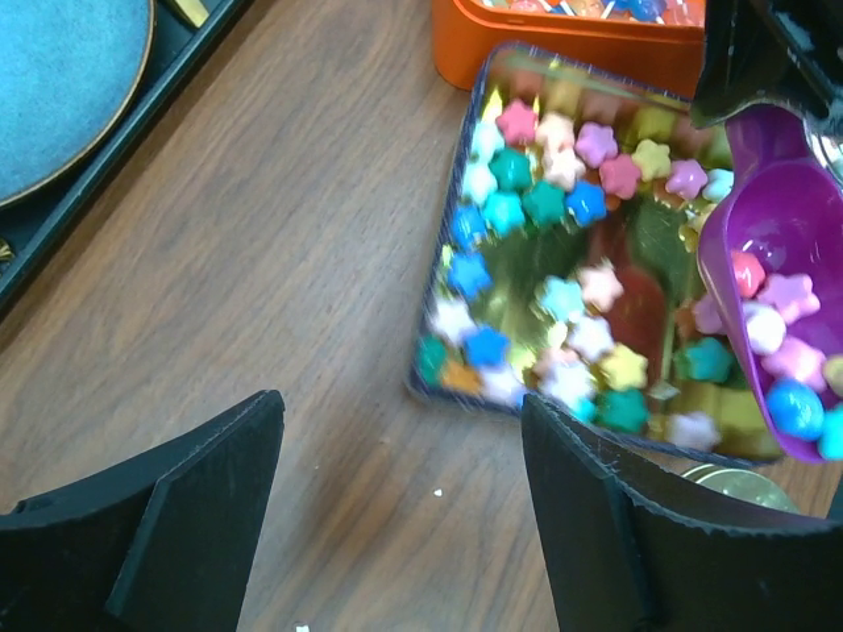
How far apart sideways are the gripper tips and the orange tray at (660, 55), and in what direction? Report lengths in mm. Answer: Right 130 mm
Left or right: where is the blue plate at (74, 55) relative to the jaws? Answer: Left
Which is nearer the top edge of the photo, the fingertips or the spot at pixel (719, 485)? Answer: The fingertips
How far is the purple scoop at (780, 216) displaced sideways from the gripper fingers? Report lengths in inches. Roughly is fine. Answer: Right 6 in
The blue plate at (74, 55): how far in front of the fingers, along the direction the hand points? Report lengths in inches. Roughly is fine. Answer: 7 in
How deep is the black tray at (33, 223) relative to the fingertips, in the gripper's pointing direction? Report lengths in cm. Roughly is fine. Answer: 12 cm
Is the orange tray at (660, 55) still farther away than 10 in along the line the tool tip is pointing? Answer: No
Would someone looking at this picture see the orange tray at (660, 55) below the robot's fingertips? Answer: No
